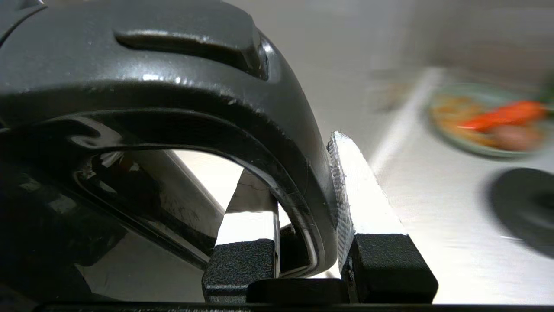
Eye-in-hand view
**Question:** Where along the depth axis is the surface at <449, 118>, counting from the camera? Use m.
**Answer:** Roughly 0.474 metres

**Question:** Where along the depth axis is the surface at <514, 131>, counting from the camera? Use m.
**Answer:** Roughly 0.434 metres

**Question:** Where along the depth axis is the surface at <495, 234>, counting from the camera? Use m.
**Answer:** Roughly 0.385 metres

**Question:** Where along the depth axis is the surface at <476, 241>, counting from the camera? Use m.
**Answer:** Roughly 0.379 metres

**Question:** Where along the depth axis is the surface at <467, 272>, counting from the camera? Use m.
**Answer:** Roughly 0.350 metres

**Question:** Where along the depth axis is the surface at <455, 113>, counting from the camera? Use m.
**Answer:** Roughly 0.472 metres

